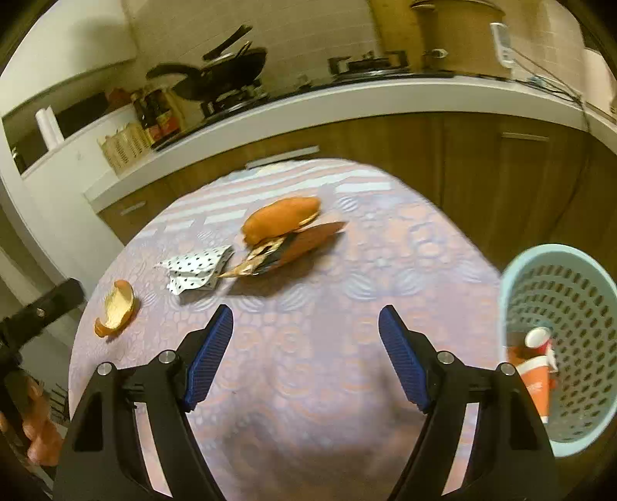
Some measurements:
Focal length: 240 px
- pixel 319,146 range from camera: 0.39 metres.
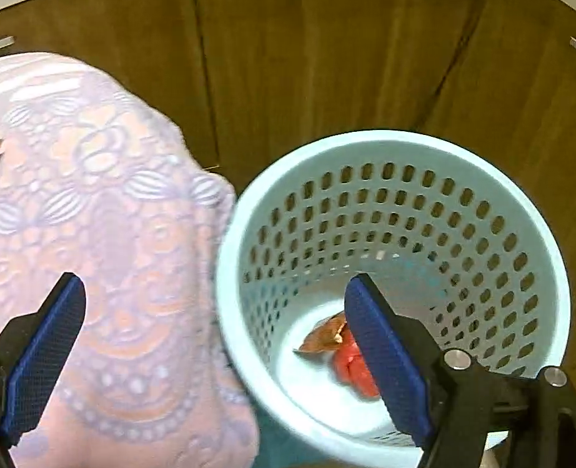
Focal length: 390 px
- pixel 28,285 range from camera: 0.17 metres.
